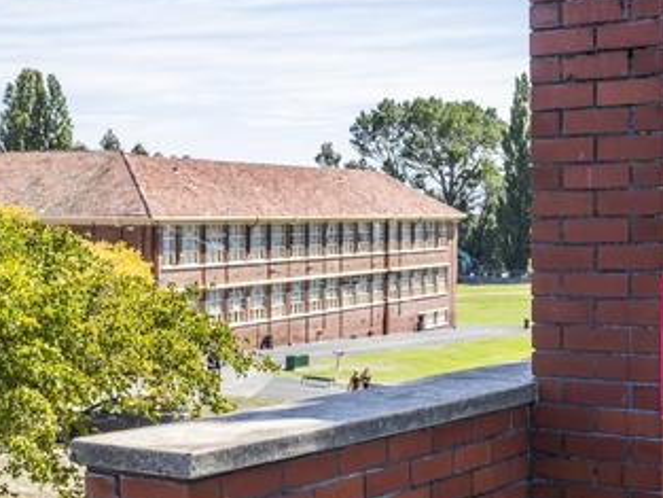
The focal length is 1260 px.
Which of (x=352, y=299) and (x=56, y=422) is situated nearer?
(x=56, y=422)

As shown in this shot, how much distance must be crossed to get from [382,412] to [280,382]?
40.5 meters

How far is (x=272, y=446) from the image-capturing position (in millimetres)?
3417

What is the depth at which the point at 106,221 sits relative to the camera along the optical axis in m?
48.5

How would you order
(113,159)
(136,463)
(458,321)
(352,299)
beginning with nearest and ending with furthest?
(136,463) < (113,159) < (352,299) < (458,321)

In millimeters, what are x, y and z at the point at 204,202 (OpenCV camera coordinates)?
(-5139, -1878, 51344)

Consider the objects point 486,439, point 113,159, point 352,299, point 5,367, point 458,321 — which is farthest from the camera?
point 458,321

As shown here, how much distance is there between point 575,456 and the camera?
4.55 meters

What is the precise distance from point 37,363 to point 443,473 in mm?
9035

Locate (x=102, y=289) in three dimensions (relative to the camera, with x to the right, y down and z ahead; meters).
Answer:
(-2.75, 0.49, 15.25)

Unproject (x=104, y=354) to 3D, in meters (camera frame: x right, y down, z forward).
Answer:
(-2.49, 1.17, 13.91)

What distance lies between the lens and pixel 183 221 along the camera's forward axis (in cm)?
4920

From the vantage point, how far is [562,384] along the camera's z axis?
4585 millimetres

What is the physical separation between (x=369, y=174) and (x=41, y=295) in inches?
2119

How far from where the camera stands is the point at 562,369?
15.0 feet

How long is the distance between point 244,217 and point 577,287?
160 feet

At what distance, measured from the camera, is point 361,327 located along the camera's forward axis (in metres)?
62.4

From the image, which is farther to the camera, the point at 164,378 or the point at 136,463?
the point at 164,378

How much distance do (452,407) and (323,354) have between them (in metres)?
50.5

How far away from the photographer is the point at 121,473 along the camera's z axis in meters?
3.34

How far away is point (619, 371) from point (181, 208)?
150ft

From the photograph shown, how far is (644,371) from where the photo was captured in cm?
439

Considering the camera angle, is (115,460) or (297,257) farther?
(297,257)
